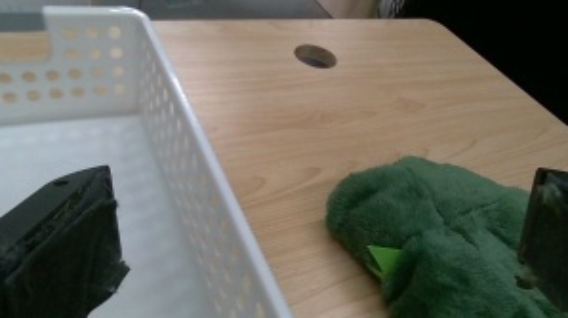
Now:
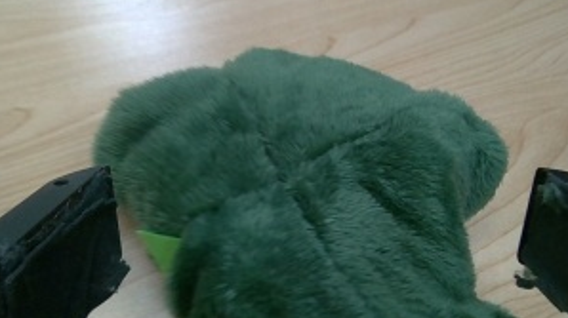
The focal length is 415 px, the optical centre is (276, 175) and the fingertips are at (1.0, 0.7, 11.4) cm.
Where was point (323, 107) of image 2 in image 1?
[462, 190]
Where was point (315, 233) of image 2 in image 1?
[475, 247]
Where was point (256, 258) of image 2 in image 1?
[448, 257]
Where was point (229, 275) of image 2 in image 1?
[435, 264]
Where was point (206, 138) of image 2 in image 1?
[406, 200]
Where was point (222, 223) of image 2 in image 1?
[425, 241]
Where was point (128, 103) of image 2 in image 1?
[357, 180]
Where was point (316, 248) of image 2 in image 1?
[478, 253]
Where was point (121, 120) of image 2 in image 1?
[352, 188]
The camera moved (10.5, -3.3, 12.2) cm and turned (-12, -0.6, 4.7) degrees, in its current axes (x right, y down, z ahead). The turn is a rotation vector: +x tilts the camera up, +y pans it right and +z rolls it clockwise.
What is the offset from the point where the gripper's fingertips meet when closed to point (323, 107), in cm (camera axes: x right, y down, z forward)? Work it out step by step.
In image 1: (462, 190)
Lens distortion: small
Corrected for the turn = (462, 190) rotated by (12, 0.6, -4.7) degrees = (468, 86)
Disparity in x = 468 − 323 = 145 px
Pixels from centre = 468 − 276 = 192 px
Depth = (focal length × move right − pixels from centre × move ahead) ÷ disparity = (415 × 10.5 − 192 × 12.2) ÷ 145 = (4357.5 − 2342.4) ÷ 145 = 2015.1 ÷ 145 = 13.9 cm
Right of the camera = (x − centre x) × depth ÷ focal length = (323 − 276) × 13.9 ÷ 415 = 1.6 cm
Down from the camera = (y − centre y) × depth ÷ focal length = (107 − 175) × 13.9 ÷ 415 = -2.3 cm
From the fingertips = (right, down, depth) − fingertips = (1.6, -2.3, 13.9) − (1.0, 0.7, 11.4) = (0.6, -3.0, 2.5) cm
Is that point where the fingertips would close? no
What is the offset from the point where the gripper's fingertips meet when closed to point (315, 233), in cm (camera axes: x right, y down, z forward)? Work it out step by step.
In image 1: (475, 247)
Lens distortion: small
Corrected for the turn = (475, 247) rotated by (12, 0.6, -4.7) degrees = (480, 143)
Disparity in x = 480 − 315 = 165 px
Pixels from centre = 480 − 276 = 204 px
Depth = (focal length × move right − pixels from centre × move ahead) ÷ disparity = (415 × 10.5 − 204 × 12.2) ÷ 165 = (4357.5 − 2488.8) ÷ 165 = 1868.7 ÷ 165 = 11.3 cm
Right of the camera = (x − centre x) × depth ÷ focal length = (315 − 276) × 11.3 ÷ 415 = 1.1 cm
Down from the camera = (y − centre y) × depth ÷ focal length = (233 − 175) × 11.3 ÷ 415 = 1.6 cm
From the fingertips = (right, down, depth) − fingertips = (1.1, 1.6, 11.3) − (1.0, 0.7, 11.4) = (0.1, 0.9, -0.1) cm
Is that point where the fingertips would close? yes
